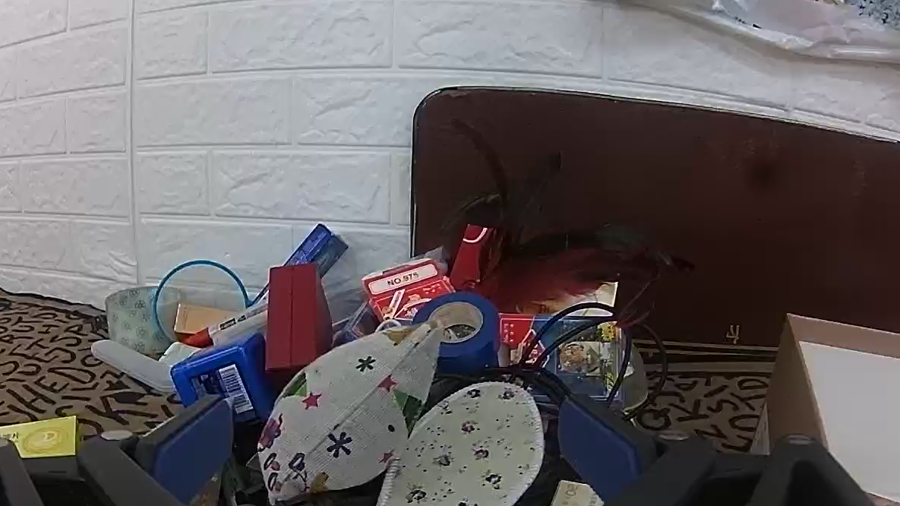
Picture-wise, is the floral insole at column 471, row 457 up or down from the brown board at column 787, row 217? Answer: down
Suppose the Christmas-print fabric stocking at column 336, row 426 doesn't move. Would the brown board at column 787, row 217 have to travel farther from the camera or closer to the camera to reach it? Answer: closer
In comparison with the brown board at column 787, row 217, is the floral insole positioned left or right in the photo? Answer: left
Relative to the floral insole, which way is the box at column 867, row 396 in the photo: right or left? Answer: right
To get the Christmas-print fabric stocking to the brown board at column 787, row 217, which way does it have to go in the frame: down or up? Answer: up
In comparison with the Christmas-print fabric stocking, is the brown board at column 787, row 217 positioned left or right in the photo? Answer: right
